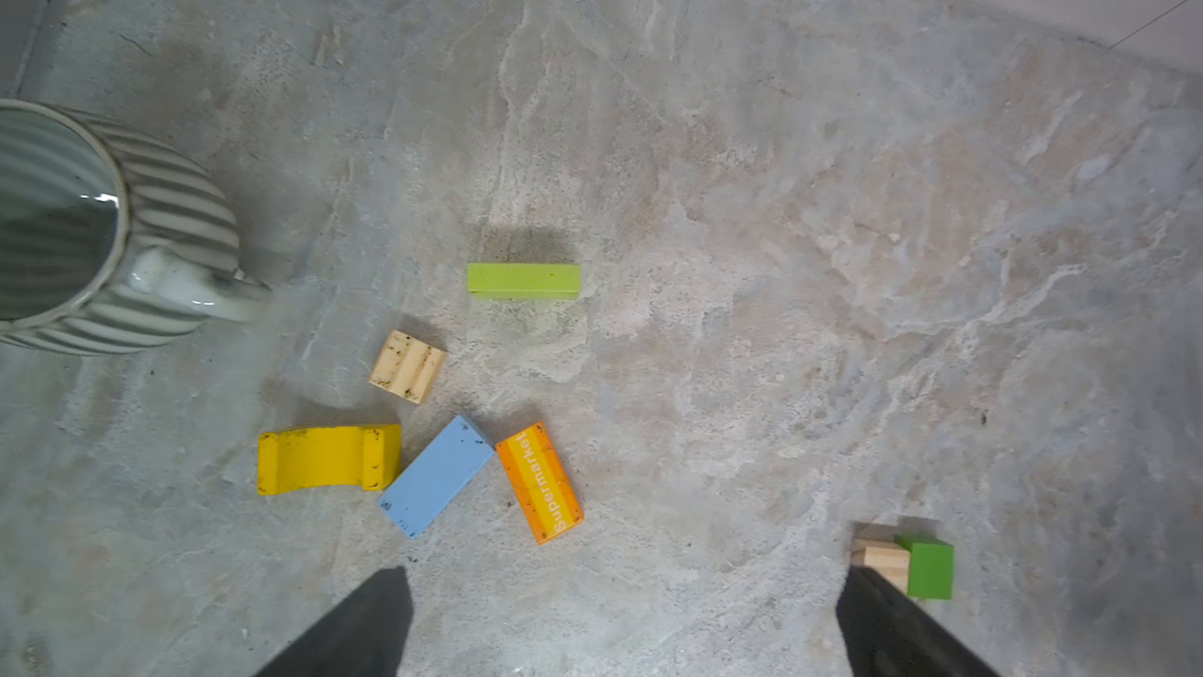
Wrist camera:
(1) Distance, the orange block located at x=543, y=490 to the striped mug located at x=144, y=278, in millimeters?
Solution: About 198 millimeters
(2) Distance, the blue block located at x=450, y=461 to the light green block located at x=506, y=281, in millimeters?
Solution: About 96 millimeters
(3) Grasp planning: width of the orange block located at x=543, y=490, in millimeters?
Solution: About 28 millimeters
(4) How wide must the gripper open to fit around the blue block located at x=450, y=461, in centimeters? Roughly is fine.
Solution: About 3 centimeters
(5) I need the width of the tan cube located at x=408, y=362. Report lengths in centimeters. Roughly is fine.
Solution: About 3 centimeters
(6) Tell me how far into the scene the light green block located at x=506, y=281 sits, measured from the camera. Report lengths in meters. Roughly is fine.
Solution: About 0.25 meters
